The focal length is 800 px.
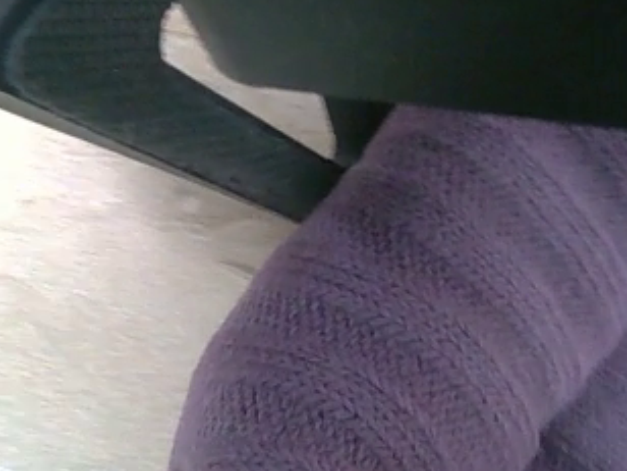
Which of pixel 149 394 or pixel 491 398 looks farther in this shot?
pixel 149 394

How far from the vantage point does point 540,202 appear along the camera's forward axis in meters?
0.101

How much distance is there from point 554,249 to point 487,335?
0.050 feet

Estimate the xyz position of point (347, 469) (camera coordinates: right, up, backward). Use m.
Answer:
(0.003, -0.024, -0.082)

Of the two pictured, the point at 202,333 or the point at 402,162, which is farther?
the point at 202,333

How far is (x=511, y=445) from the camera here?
0.099 m

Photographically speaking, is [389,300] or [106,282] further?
[106,282]

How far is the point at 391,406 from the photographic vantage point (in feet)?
0.281

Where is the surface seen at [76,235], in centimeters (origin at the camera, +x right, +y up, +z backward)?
(-3.9, 0.0, -12.9)

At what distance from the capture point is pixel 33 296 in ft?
0.407

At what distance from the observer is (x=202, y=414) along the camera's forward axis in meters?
0.089

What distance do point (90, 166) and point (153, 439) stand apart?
0.155ft

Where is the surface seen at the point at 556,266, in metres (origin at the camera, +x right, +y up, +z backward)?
(0.030, -0.004, -0.102)

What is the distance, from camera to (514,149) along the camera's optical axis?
0.328 feet

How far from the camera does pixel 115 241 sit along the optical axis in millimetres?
130

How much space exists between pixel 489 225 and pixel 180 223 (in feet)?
0.183

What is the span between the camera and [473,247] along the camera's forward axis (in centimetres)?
9.7

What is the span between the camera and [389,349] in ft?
0.290

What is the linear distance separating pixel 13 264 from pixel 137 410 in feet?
0.102

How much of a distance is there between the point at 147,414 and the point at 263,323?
1.54 inches
